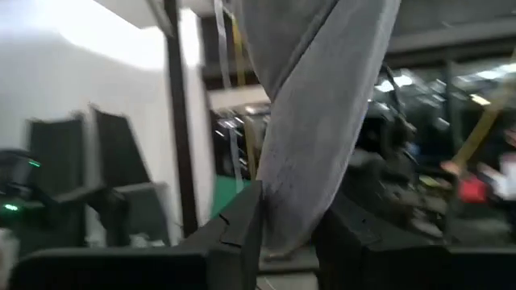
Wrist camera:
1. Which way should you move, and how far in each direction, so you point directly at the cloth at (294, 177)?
right by 0.1 cm, then up by 1.0 cm
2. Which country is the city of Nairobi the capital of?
Kenya
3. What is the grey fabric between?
The grey fabric is between the two black gripper fingers.
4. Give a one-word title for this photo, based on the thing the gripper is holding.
Cloth
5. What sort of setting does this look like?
A cluttered indoor workspace
